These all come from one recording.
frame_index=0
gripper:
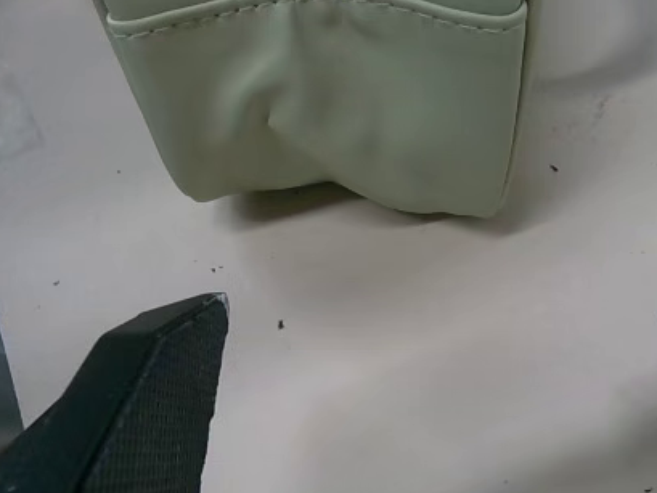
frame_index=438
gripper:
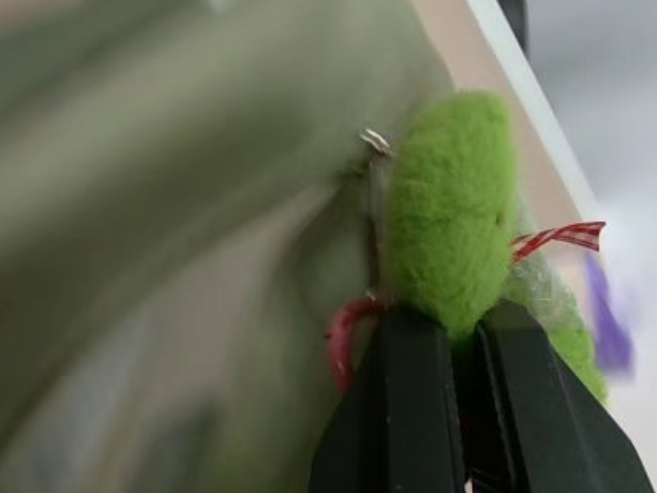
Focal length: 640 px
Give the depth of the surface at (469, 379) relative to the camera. Somewhere near 8.0 cm.
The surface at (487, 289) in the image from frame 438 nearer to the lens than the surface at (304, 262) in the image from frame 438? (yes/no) Yes
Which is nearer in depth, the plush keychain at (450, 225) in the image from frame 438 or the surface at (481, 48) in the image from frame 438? The plush keychain at (450, 225) in the image from frame 438 sits closer.
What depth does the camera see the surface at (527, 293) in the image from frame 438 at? The surface at (527, 293) in the image from frame 438 sits about 9.1 cm away.
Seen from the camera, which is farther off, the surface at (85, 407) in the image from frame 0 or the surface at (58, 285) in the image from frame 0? The farther one is the surface at (58, 285) in the image from frame 0.
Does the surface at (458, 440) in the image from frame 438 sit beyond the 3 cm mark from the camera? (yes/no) Yes
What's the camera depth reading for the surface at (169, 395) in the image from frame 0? Its depth is about 7.7 cm.
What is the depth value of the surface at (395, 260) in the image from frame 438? The depth is 8.3 cm.
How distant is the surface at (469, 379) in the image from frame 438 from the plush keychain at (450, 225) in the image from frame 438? Roughly 2.0 cm.
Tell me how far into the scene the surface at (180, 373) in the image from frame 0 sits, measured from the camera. Estimated at 8.2 cm.
